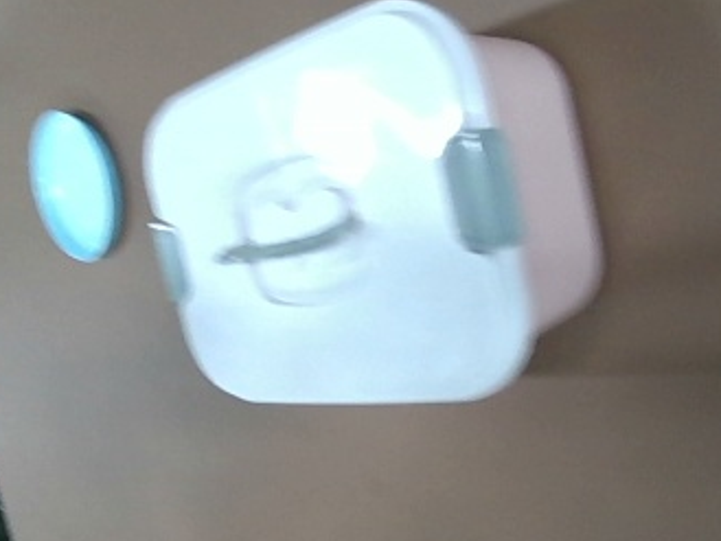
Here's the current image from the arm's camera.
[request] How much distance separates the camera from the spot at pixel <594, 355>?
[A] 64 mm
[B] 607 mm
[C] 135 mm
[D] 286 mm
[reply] [B]
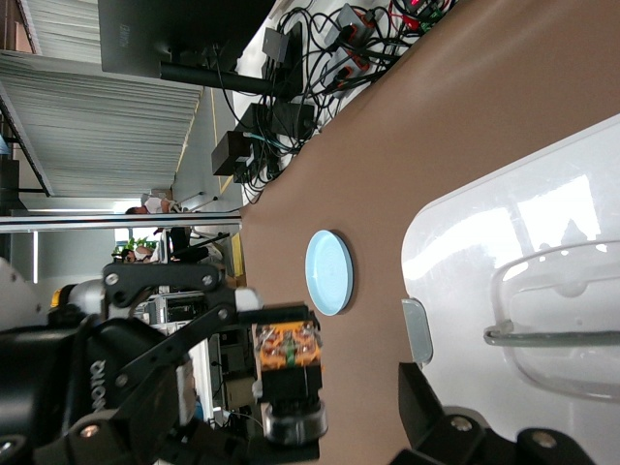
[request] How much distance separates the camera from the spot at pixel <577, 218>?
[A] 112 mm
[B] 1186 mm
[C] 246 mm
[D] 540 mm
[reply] [C]
